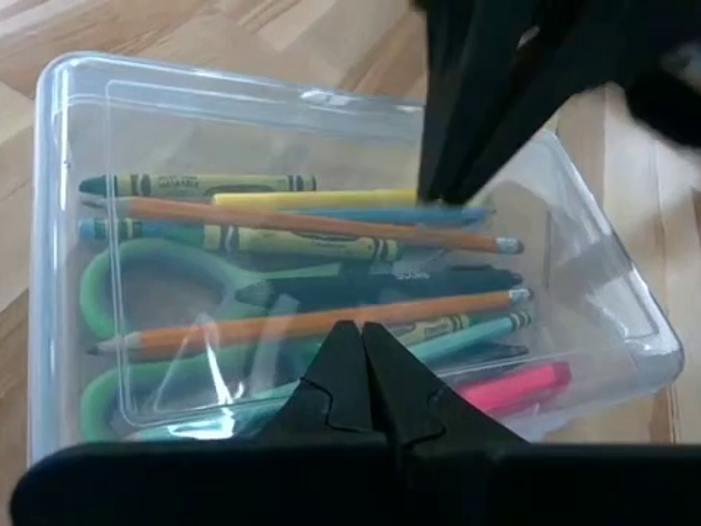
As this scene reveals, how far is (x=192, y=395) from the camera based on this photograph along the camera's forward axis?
5.79 inches

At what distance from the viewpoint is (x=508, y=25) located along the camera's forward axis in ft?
0.42

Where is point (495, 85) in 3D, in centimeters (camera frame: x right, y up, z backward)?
(4.0, 4.9, -13.3)

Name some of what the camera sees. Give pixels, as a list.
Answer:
- yellow-green crayon (193,186)
- clear box (336,263)
- pink pen (519,386)

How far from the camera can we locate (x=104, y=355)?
14.0cm

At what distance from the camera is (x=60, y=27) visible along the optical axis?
198mm

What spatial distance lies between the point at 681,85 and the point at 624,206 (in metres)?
0.19

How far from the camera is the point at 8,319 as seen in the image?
0.14m

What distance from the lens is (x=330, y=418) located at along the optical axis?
6.4 cm

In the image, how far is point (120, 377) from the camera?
139 millimetres

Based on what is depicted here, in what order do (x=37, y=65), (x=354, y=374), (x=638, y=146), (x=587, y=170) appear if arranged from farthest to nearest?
(x=638, y=146) > (x=587, y=170) > (x=37, y=65) > (x=354, y=374)

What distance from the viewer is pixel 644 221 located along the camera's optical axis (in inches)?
13.50

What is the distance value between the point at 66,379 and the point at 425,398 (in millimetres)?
113

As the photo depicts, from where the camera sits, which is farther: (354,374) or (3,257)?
(3,257)

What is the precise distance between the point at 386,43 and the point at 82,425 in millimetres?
276

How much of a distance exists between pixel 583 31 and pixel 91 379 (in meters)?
0.17

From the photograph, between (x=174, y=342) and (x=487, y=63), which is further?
(x=174, y=342)

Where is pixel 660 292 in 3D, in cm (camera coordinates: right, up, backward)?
(19.4, -1.9, -30.5)
